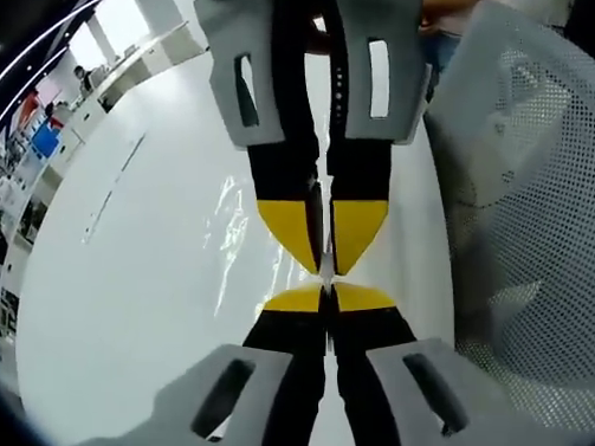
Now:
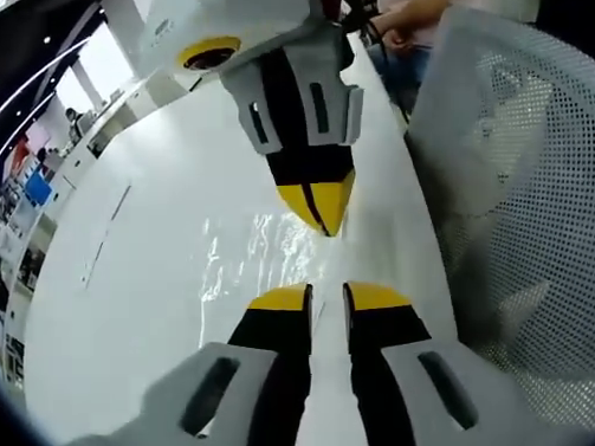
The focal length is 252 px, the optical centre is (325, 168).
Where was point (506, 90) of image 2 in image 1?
[524, 89]
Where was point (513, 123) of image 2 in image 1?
[528, 123]
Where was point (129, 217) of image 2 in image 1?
[137, 171]
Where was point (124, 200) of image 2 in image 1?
[134, 154]
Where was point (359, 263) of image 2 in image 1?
hidden
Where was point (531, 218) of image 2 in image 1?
[532, 216]
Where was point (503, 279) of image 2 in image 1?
[497, 271]
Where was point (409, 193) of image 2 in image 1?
[419, 174]
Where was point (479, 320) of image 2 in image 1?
[469, 307]
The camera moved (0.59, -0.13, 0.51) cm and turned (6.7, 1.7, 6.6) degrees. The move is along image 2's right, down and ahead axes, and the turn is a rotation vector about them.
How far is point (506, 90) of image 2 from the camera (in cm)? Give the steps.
In image 1: (524, 89)
Lens distortion: too large to triangulate
Depth ≈ 14.3 cm
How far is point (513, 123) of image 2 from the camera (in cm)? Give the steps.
In image 1: (528, 123)
Lens distortion: too large to triangulate
Depth ≈ 13.8 cm
